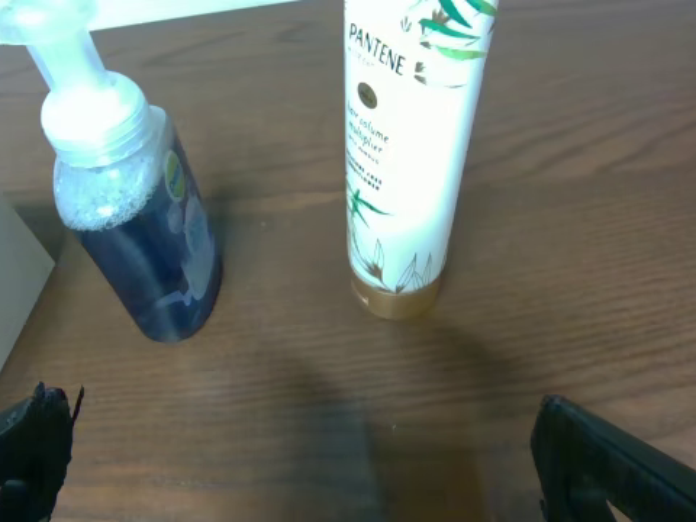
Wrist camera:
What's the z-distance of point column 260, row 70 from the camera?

43.3 centimeters

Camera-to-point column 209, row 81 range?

42.5 centimeters

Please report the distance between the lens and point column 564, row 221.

29.5 centimeters

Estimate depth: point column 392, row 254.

21.3 centimeters

